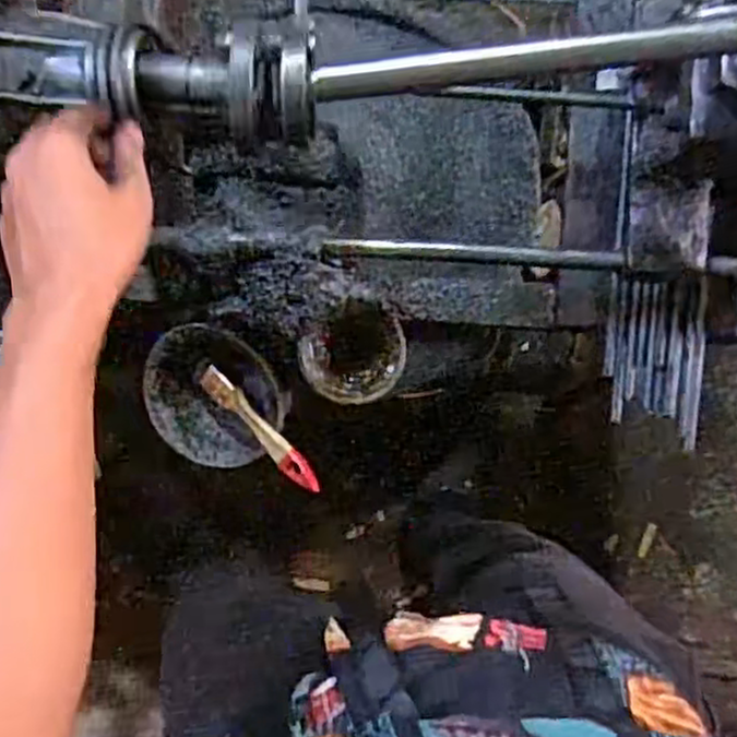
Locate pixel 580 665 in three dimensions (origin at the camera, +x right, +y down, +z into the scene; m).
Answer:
(0.130, 0.182, 0.496)

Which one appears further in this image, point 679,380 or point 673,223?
point 679,380

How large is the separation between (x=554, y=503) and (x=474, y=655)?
0.780 feet

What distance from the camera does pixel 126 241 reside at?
43.1cm

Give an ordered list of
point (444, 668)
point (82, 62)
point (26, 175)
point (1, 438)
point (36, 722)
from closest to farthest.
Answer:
point (36, 722), point (1, 438), point (26, 175), point (444, 668), point (82, 62)

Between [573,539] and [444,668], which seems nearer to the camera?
[444,668]

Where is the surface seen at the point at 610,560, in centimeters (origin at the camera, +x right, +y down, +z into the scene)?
(20.6, 16.4, 69.2)

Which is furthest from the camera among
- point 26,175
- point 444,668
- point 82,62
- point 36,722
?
point 82,62

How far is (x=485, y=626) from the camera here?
53.2cm

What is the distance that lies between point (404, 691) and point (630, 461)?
0.329 m

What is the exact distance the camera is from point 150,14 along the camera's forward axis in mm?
612

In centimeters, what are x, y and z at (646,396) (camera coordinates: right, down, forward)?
(22.9, 2.4, 67.1)

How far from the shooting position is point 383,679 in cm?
46.0

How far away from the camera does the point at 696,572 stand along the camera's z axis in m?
0.664

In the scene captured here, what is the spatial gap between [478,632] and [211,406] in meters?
0.312

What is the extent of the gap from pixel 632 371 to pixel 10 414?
1.592ft

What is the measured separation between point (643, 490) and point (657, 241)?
8.48 inches

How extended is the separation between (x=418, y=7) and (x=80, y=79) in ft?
1.003

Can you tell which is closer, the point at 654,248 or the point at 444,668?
the point at 444,668

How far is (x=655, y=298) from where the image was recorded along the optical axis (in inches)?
25.98

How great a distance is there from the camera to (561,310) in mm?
676

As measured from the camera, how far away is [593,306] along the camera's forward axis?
0.664m

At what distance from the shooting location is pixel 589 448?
692 millimetres
